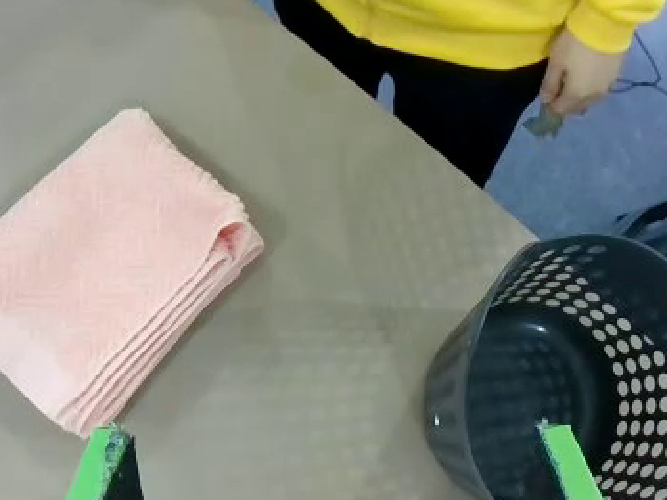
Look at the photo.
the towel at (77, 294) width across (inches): 10.0
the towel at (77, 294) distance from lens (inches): 23.2
